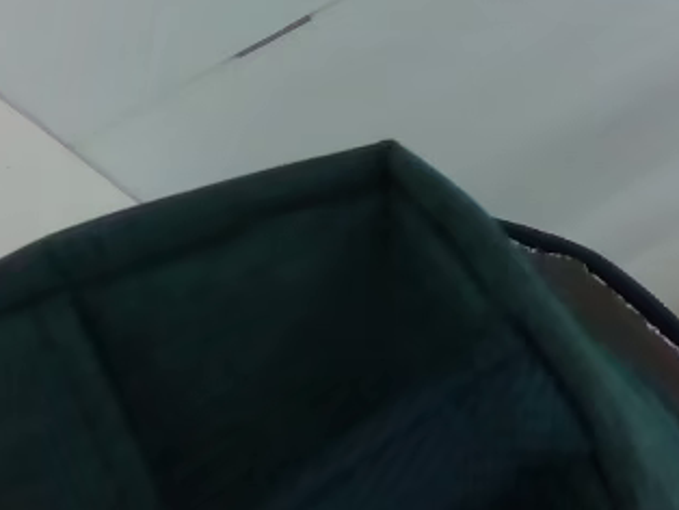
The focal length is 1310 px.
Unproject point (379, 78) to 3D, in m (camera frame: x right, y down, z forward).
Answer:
(0.023, -0.100, 0.744)

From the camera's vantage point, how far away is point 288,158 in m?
0.79

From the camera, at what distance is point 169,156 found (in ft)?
2.37

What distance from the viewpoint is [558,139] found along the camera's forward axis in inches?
37.33

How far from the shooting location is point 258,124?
73.1cm

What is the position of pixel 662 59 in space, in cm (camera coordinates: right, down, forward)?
(21.8, -13.3, 89.6)

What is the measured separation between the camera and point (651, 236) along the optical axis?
1.28 metres

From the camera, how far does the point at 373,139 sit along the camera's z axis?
0.81m

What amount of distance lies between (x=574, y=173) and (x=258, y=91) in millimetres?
402

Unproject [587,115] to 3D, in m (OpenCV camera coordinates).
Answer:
(0.174, -0.099, 0.932)

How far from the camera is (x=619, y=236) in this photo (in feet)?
4.07

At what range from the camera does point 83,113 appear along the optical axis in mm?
645

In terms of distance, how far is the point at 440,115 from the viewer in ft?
2.71
